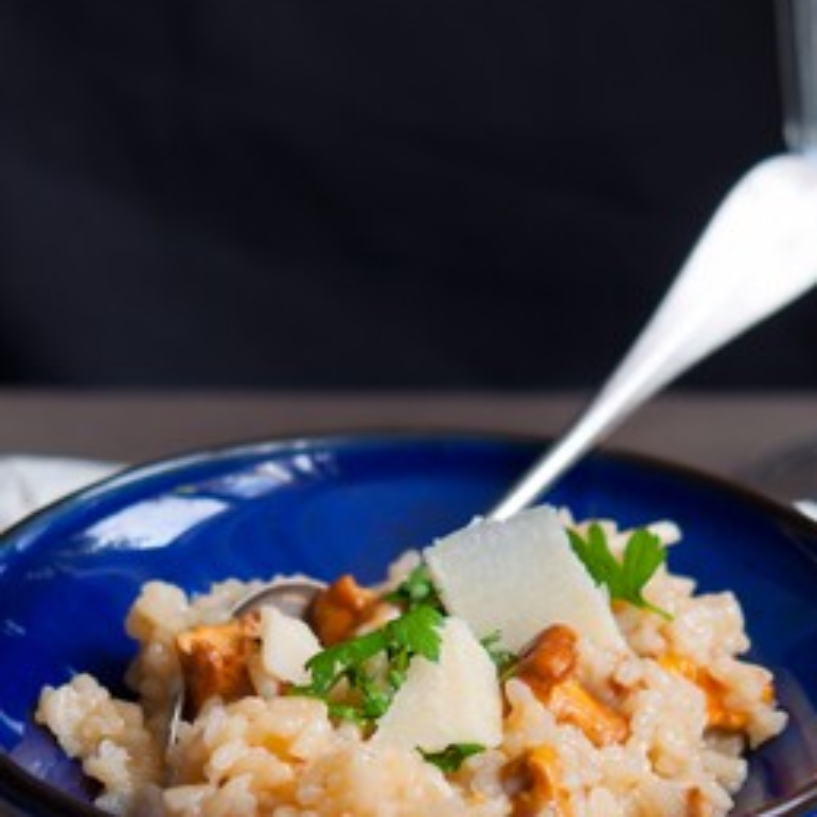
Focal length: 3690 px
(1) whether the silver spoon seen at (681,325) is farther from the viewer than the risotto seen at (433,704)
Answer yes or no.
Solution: yes
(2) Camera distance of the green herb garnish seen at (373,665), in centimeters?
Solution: about 66.6 centimeters
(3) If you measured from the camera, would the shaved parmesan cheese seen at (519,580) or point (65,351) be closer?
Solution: the shaved parmesan cheese seen at (519,580)
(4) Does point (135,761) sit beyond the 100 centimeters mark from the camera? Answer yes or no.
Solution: no
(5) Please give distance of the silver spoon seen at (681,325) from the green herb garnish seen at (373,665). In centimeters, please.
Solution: about 17.2 centimeters
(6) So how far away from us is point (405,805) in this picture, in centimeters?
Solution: about 62.6 centimeters
